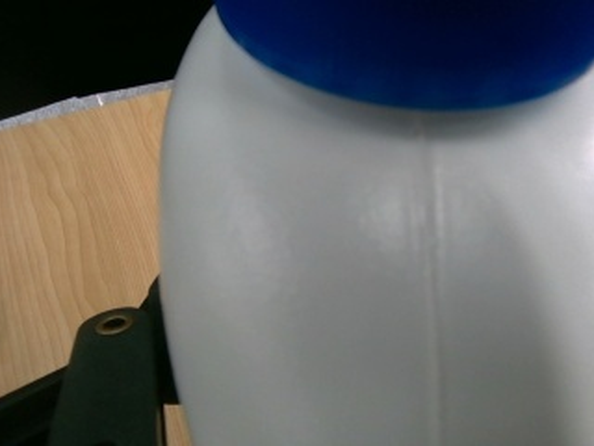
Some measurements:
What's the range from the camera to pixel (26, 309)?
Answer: 12.9 inches
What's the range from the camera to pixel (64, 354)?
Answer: 12.1 inches
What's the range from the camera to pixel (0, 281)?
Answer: 13.5 inches
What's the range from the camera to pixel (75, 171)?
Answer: 16.6 inches
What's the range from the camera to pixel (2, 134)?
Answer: 17.9 inches
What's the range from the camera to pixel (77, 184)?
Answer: 16.2 inches
